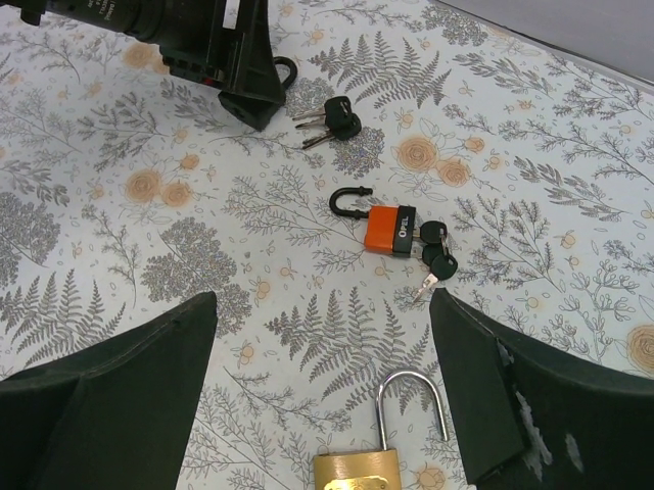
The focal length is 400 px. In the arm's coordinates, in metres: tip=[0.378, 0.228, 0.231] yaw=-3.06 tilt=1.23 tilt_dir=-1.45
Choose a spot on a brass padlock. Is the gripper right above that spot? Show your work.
Brass padlock: pixel (373, 470)
Where the gripper would land: (353, 356)
Gap right in the picture ~ 0.015 m
Gap up in the picture ~ -0.087 m
Picture right, in the arm's axes = (cos(yaw), sin(yaw)) = (cos(-3.06), sin(-3.06)) = (-0.997, -0.082)
Picture up, in the arm's axes = (-sin(yaw), cos(yaw)) = (0.082, -0.997)
Move = gap right * picture right + gap up * picture up = 0.015 * (-0.997, -0.082) + (-0.087) * (0.082, -0.997) = (-0.022, 0.086) m
Target = tip + move = (0.378, 0.228) + (-0.022, 0.086) = (0.356, 0.314) m
Length of the move = sqrt((-0.022)**2 + 0.086**2) = 0.089 m
Lined up (within 0.02 m)? 0.089 >= 0.02, so no
